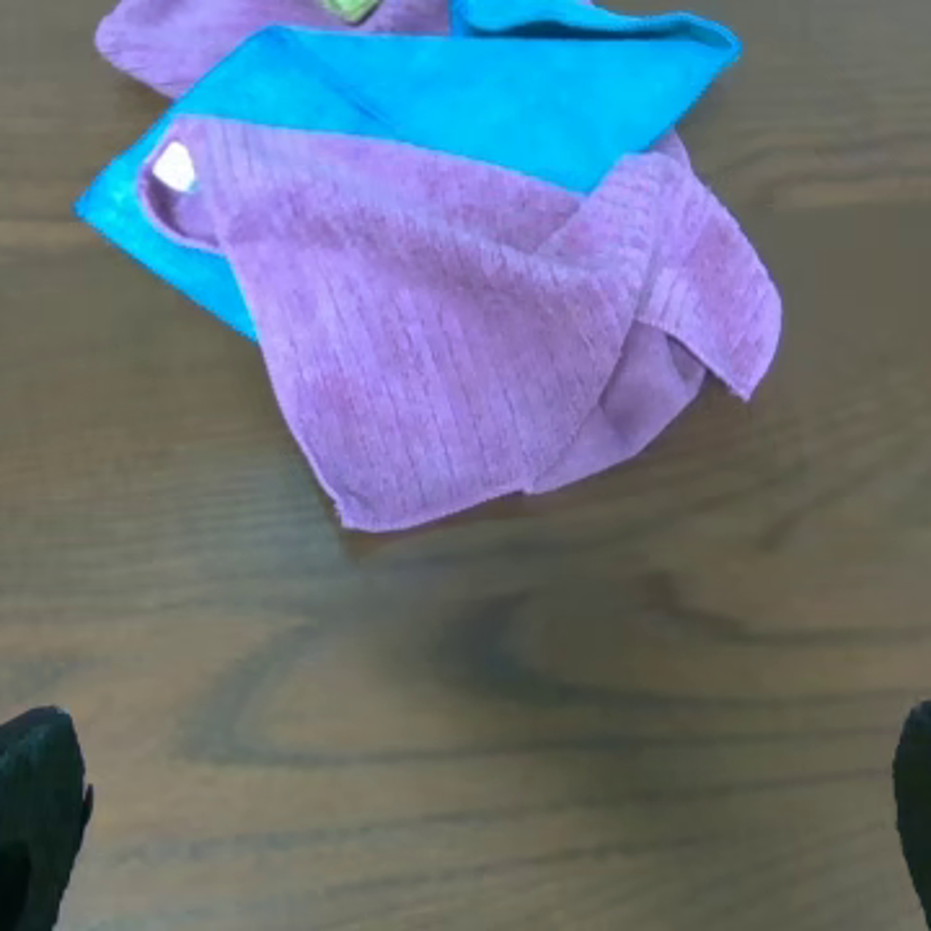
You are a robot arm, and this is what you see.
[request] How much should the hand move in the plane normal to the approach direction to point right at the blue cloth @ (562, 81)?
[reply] The gripper should go 3.8 cm right and 7.1 cm up.
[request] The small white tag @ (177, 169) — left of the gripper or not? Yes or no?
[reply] yes
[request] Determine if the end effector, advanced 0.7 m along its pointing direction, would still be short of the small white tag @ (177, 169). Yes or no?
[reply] no
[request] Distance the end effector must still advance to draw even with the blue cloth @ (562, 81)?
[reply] 35.5 cm.
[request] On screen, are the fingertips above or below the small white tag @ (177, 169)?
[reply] In the frame, the fingertips are below the small white tag @ (177, 169).
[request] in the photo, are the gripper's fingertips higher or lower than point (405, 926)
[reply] In the photo, the gripper's fingertips appear higher than point (405, 926).
